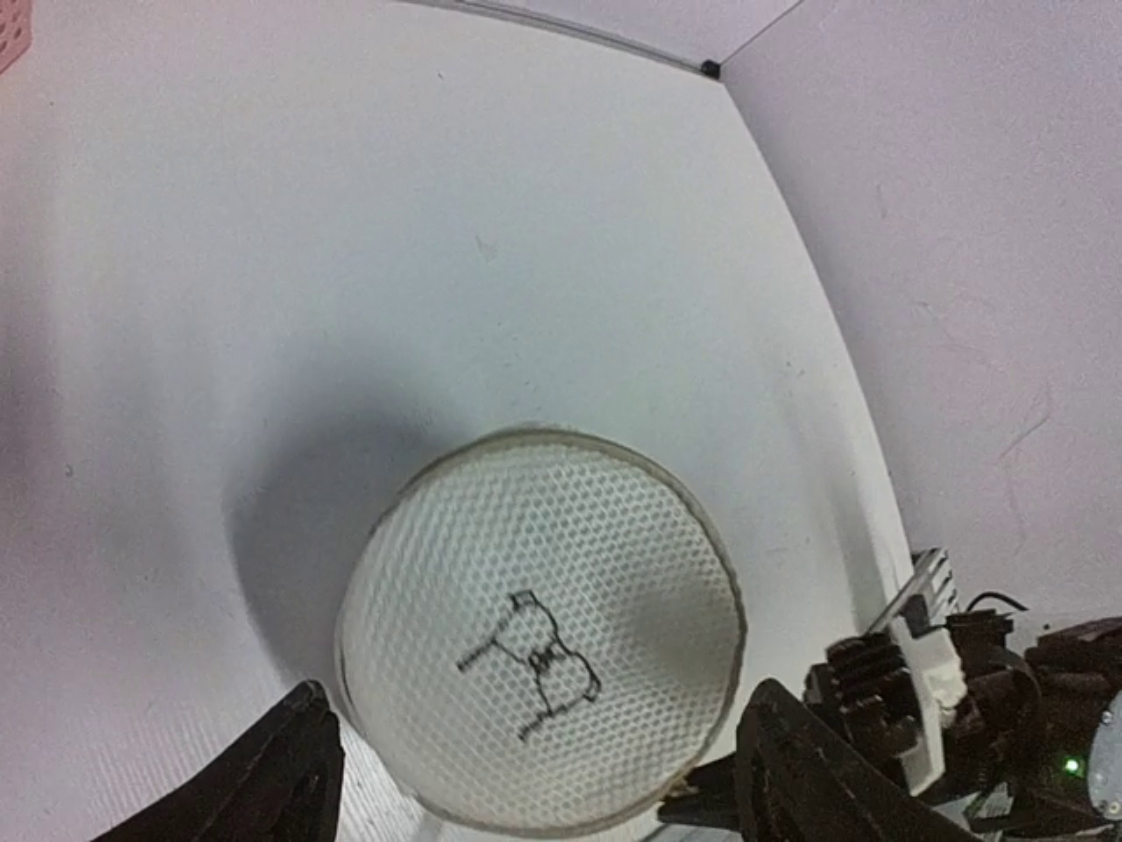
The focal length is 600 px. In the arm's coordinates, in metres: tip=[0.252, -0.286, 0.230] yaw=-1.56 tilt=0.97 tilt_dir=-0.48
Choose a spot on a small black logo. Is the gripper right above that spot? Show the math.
Small black logo: pixel (528, 635)
Going straight down, the gripper lands at: (353, 672)
Error right in the picture ≈ 0.059 m
Error up in the picture ≈ 0.015 m
Picture right, in the arm's axes = (cos(yaw), sin(yaw)) = (cos(-1.56), sin(-1.56)) = (0.011, -1.000)
Picture up, in the arm's axes = (-sin(yaw), cos(yaw)) = (1.000, 0.011)
Move = error right * picture right + error up * picture up = 0.059 * (0.011, -1.000) + 0.015 * (1.000, 0.011) = (0.016, -0.059) m
Goal = tip + move = (0.252, -0.286) + (0.016, -0.059) = (0.268, -0.345) m
Distance to move = sqrt(0.016^2 + (-0.059)^2) = 0.061 m
Lined up (within 0.02 m)? 0.061 >= 0.02, so no
